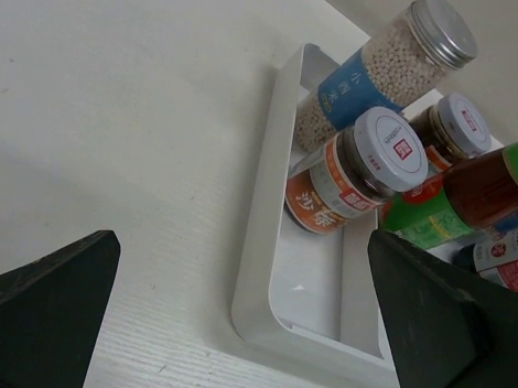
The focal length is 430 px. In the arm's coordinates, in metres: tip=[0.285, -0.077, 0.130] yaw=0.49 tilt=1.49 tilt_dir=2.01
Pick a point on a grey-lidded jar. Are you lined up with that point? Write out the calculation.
Grey-lidded jar: at (425, 43)
Spot straight below the gripper: (119, 324)
Offset right in the image ≈ 0.123 m
Offset up in the image ≈ 0.173 m
Image right, in the arm's axes = (cos(yaw), sin(yaw)) = (cos(0.49), sin(0.49)) = (0.882, 0.471)
Image up, in the arm's axes = (-sin(yaw), cos(yaw)) = (-0.471, 0.882)
Move = offset right × image right + offset up × image up = 0.123 × (0.882, 0.471) + 0.173 × (-0.471, 0.882) = (0.027, 0.211) m
Target = tip + move = (0.285, -0.077) + (0.027, 0.211) = (0.312, 0.134) m
Distance to move = √(0.027² + 0.211²) = 0.213 m
Lined up (within 0.02 m)? 0.213 ≥ 0.02, so no
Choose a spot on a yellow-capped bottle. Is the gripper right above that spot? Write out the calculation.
Yellow-capped bottle: at (485, 189)
Spot straight below the gripper: (119, 324)
Offset right in the image ≈ 0.201 m
Offset up in the image ≈ 0.101 m
Image right, in the arm's axes = (cos(yaw), sin(yaw)) = (cos(0.49), sin(0.49)) = (0.882, 0.471)
Image up, in the arm's axes = (-sin(yaw), cos(yaw)) = (-0.471, 0.882)
Move = offset right × image right + offset up × image up = 0.201 × (0.882, 0.471) + 0.101 × (-0.471, 0.882) = (0.130, 0.184) m
Target = tip + move = (0.285, -0.077) + (0.130, 0.184) = (0.415, 0.107) m
Distance to move = √(0.130² + 0.184²) = 0.225 m
Lined up (within 0.02 m)? 0.225 ≥ 0.02, so no
